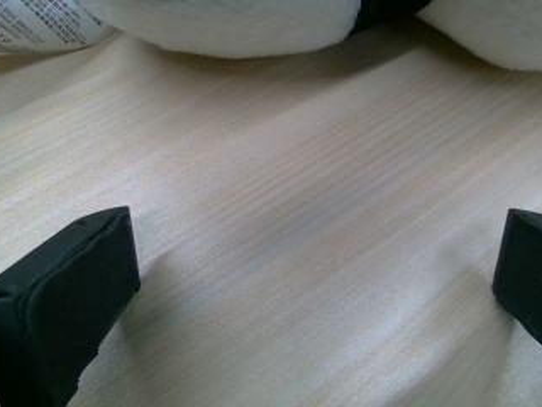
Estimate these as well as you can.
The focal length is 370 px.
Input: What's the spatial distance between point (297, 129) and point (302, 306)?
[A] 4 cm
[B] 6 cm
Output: [B] 6 cm
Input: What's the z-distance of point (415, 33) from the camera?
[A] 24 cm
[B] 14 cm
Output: [B] 14 cm
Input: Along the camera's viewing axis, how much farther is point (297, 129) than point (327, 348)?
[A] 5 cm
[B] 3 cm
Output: [B] 3 cm
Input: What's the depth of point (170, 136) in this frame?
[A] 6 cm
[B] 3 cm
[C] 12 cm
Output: [C] 12 cm
